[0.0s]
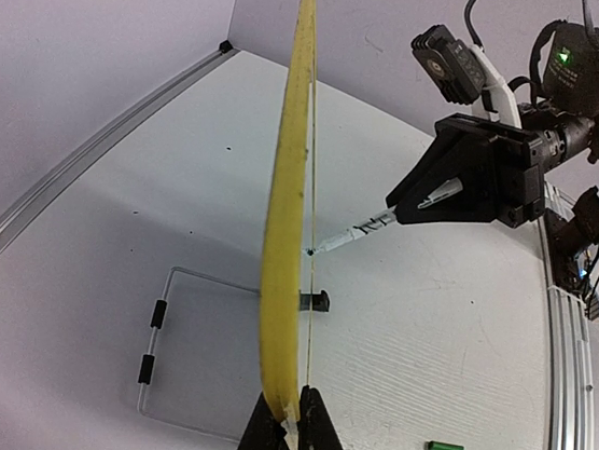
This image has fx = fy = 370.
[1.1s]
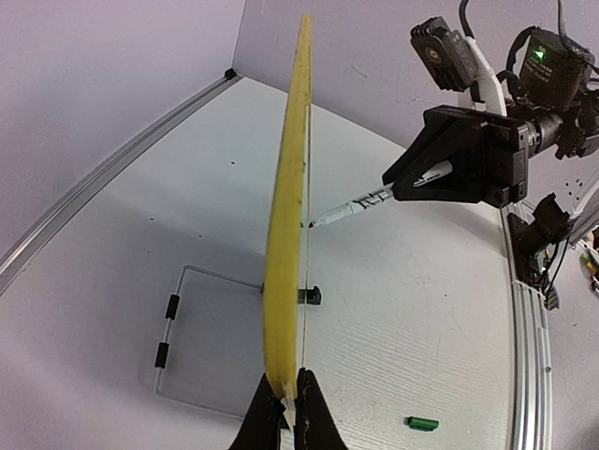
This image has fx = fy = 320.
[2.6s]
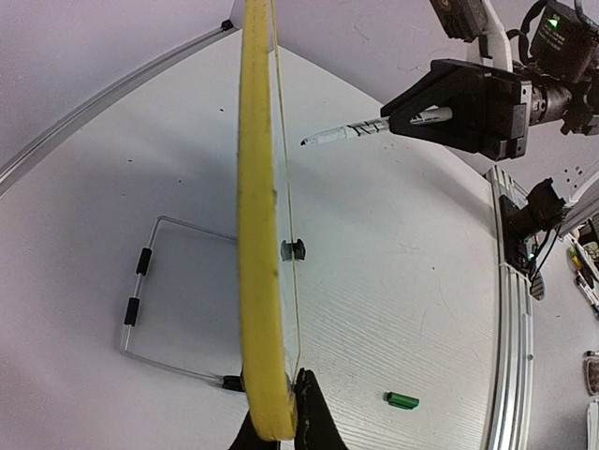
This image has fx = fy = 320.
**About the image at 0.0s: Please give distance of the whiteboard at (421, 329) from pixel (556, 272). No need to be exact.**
33 cm

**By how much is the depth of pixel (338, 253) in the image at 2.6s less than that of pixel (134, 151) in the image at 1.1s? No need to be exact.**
8 cm

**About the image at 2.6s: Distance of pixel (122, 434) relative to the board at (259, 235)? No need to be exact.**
29 cm

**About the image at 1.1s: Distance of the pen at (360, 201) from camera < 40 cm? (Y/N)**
Y

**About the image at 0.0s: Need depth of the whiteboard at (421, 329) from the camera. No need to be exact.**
41 cm

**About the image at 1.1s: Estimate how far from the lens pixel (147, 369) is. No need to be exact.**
28 cm

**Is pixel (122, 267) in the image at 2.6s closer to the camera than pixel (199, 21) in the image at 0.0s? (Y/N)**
Y

